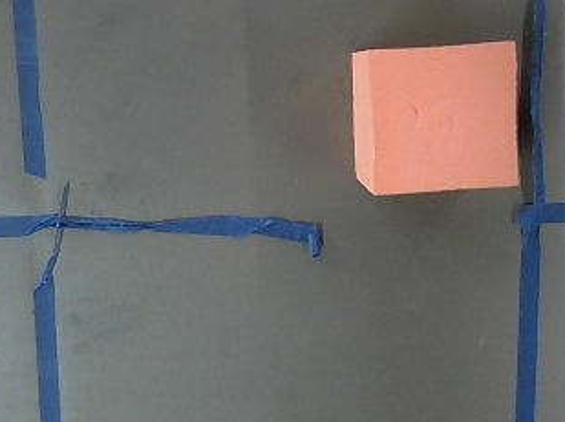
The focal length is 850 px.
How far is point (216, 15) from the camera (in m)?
0.39
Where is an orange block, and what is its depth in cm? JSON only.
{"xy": [434, 105], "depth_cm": 34.1}
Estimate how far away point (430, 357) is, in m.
0.42
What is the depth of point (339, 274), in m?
0.41
